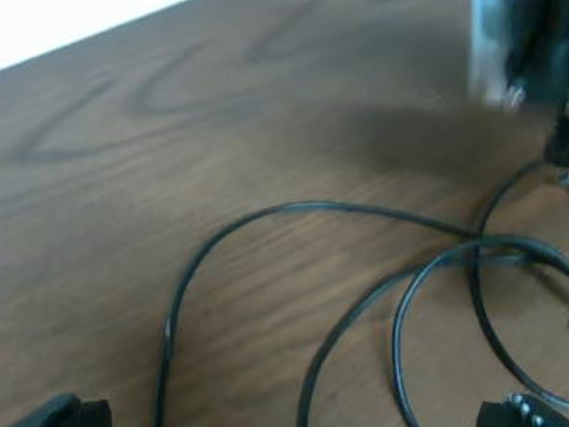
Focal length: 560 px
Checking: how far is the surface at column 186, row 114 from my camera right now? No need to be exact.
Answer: 17 inches or so.
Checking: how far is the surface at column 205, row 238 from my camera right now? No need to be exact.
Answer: 14 inches or so.
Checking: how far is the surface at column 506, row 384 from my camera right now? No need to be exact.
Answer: 12 inches or so.
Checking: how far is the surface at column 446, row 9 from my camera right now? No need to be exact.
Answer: 20 inches or so.
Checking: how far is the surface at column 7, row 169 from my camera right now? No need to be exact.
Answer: 16 inches or so.
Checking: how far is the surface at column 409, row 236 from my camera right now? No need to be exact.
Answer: 14 inches or so.
